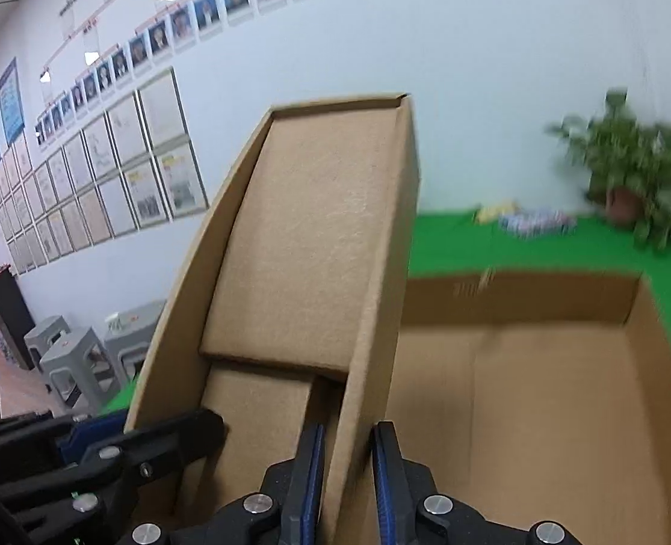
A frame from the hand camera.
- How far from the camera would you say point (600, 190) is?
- 749 millimeters
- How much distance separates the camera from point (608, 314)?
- 338 millimeters
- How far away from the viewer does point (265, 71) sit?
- 1160 millimeters
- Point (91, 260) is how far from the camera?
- 1927 millimeters
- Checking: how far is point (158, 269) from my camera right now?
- 1756 millimeters
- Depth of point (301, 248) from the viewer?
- 162 millimeters
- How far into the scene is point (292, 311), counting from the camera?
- 149 millimeters
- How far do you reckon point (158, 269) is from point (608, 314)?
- 1873 millimeters
